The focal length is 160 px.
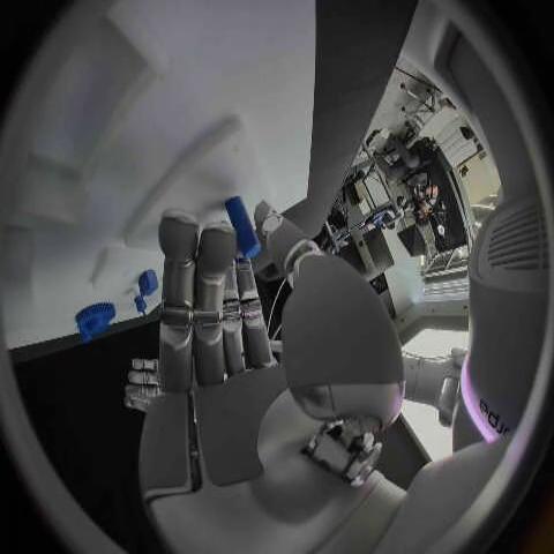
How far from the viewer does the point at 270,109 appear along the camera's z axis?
0.235 feet

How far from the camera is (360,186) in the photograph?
1.12m

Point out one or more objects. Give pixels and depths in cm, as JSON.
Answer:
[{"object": "small blue peg", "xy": [240, 226], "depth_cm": 12.0}]

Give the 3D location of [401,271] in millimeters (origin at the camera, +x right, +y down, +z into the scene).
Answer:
(2884, -87, 2775)

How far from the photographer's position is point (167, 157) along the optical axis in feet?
0.21

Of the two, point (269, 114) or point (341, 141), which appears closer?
point (269, 114)

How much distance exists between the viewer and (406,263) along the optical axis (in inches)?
105.75

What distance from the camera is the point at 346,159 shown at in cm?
17.2

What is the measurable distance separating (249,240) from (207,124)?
7.1cm

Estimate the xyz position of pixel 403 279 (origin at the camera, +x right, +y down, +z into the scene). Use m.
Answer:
(2.970, 0.058, 2.783)

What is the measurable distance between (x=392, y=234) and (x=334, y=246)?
8.821 ft

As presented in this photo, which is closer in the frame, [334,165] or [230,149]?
[230,149]

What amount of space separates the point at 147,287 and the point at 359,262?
4.479 ft

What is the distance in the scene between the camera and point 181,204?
0.330ft

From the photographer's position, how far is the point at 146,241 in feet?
0.35

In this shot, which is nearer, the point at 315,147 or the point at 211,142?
the point at 211,142

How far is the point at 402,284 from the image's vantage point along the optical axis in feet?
9.22

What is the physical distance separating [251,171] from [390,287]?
393.2cm
